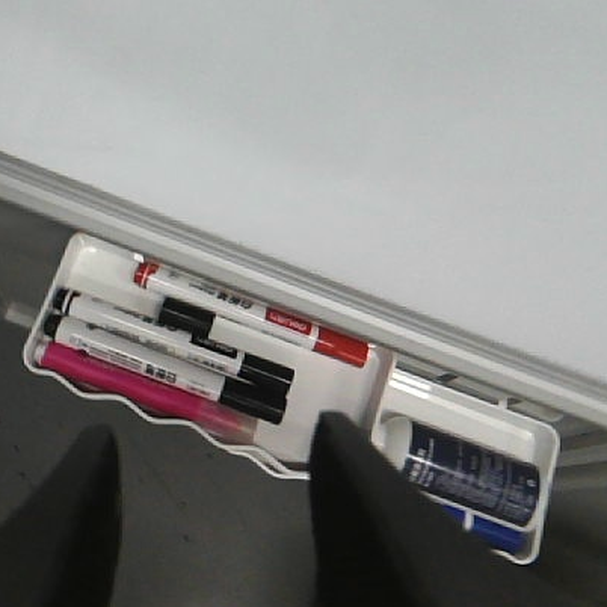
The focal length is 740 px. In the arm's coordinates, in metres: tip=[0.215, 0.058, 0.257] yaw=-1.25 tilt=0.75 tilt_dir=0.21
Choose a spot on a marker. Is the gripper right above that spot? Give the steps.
Marker: pixel (207, 299)
Spot straight below the gripper: (150, 561)
Gap right in the picture ≈ 0.024 m
Gap up in the picture ≈ 0.132 m
Picture right, in the arm's axes = (cos(yaw), sin(yaw)) = (cos(-1.25), sin(-1.25)) = (0.315, -0.949)
Picture up, in the arm's axes = (-sin(yaw), cos(yaw)) = (0.949, 0.315)
Move = gap right · picture right + gap up · picture up = 0.024 · (0.315, -0.949) + 0.132 · (0.949, 0.315) = (0.133, 0.019) m
Target = tip + move = (0.215, 0.058) + (0.133, 0.019) = (0.348, 0.077) m
Distance to move = √(0.133² + 0.019²) = 0.134 m
Lined up (within 0.02 m)? 0.134 ≥ 0.02, so no
